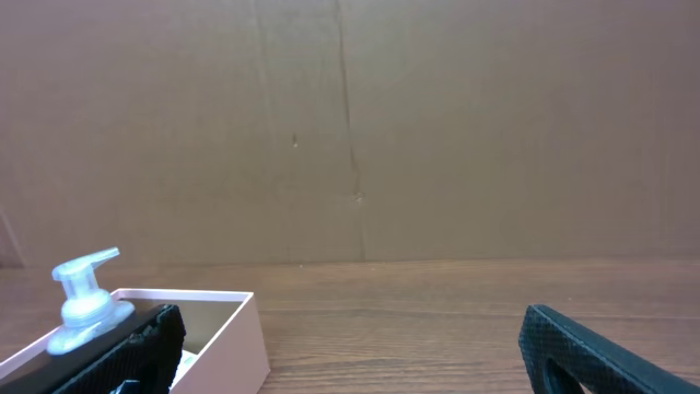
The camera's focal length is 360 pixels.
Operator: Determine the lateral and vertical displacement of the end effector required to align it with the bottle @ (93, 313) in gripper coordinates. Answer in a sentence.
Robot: The sideways and vertical offset from the gripper's axis to the bottle @ (93, 313) is 10.1 inches left and 7.2 inches down.
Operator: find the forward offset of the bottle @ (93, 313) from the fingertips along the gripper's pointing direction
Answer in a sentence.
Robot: The along-axis distance from the fingertips to the bottle @ (93, 313) works out to 7.8 inches.
